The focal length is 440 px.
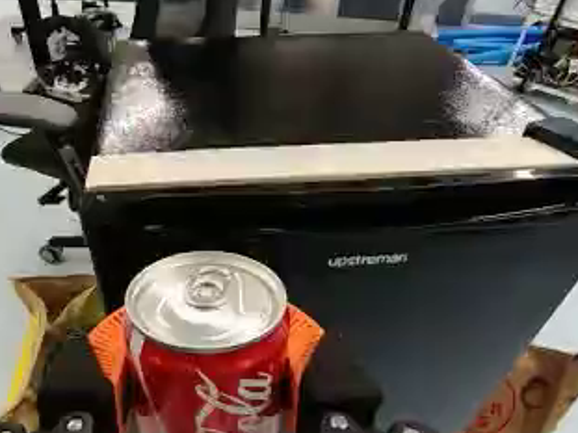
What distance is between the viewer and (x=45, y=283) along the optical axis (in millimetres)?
859

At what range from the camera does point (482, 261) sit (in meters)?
0.446

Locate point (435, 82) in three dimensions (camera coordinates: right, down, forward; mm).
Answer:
(168, -156, 576)

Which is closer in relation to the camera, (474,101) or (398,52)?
(474,101)

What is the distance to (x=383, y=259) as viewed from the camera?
417 millimetres

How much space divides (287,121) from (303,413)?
0.370 meters

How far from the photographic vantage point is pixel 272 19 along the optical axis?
3352 millimetres

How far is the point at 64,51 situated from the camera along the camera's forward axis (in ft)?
7.672

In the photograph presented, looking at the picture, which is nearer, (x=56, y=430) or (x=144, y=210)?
(x=56, y=430)

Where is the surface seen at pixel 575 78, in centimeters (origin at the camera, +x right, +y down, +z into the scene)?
(143.5, -69.5, 261.2)

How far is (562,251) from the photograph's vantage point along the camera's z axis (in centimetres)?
45.9

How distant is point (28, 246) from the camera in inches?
53.49

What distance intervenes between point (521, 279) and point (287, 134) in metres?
0.267

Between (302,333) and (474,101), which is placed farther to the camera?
(474,101)

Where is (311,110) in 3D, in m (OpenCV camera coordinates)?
(0.021, -0.112, 0.494)

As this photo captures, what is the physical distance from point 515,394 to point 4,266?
140.4 cm

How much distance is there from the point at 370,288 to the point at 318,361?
0.296 m

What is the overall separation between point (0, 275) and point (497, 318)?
1335 mm

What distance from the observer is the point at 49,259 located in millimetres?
1315

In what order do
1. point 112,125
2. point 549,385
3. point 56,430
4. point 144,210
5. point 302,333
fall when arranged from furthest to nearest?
point 549,385 > point 112,125 > point 144,210 > point 302,333 > point 56,430

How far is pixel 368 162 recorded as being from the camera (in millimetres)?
413

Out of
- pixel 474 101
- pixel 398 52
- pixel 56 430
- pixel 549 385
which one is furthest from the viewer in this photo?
pixel 549 385

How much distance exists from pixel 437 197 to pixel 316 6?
321.2 cm
